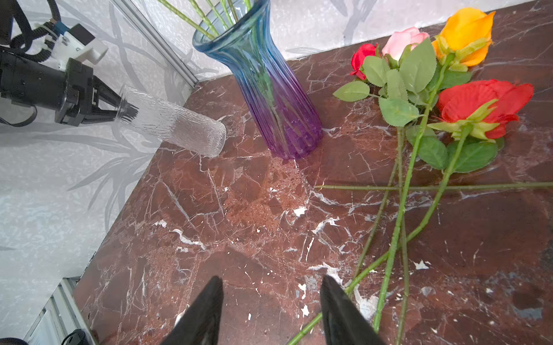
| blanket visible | NO |
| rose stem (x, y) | [402, 209] |
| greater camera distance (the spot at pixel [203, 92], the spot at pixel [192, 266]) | The spot at pixel [203, 92] |
